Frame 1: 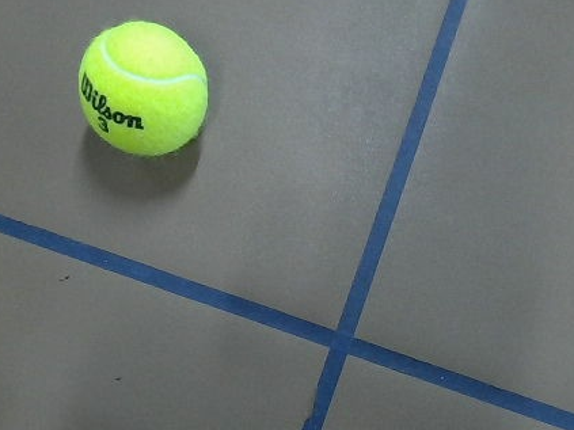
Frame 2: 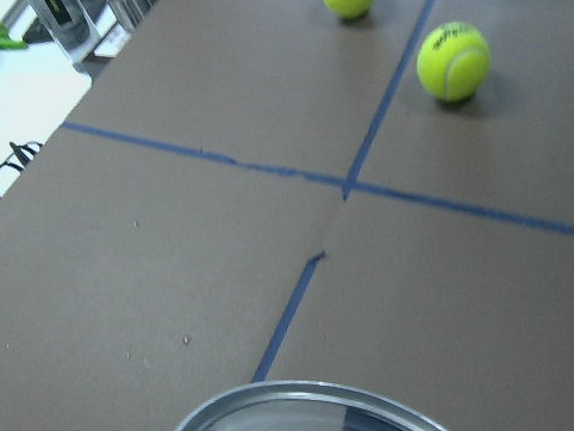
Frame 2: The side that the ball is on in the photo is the right.
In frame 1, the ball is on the left.
